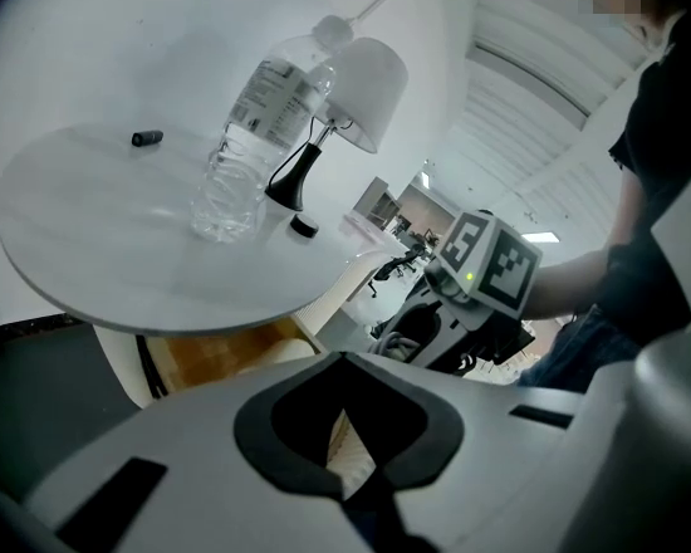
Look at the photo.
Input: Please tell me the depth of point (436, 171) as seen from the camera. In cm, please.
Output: 389.8cm
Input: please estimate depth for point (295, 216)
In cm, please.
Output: 30.1cm
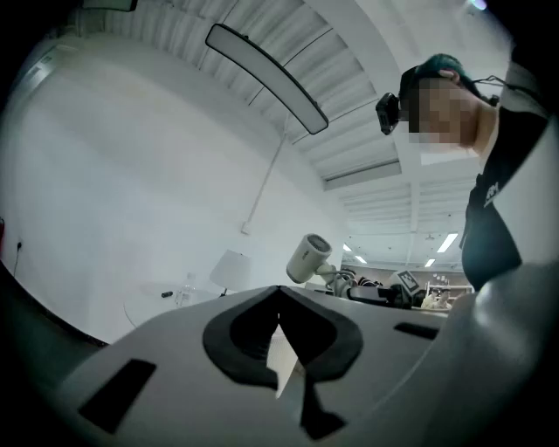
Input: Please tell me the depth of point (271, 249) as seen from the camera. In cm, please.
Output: 124.9cm
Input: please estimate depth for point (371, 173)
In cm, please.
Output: 146.7cm
